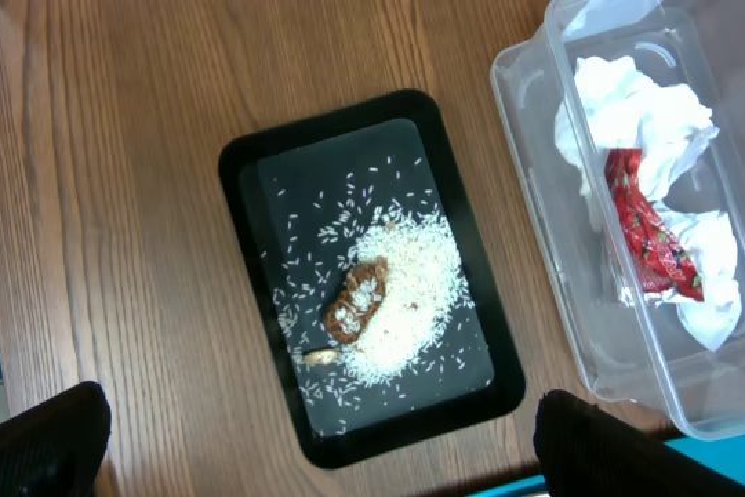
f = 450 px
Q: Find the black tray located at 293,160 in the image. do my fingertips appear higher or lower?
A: In the image, the fingertips appear lower than the black tray located at 293,160.
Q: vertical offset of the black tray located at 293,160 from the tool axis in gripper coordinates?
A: Move 3.1 cm down.
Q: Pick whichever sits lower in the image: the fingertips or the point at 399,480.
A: The point at 399,480 is lower in the image.
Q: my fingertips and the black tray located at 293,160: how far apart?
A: I'd put it at 32.3 cm.
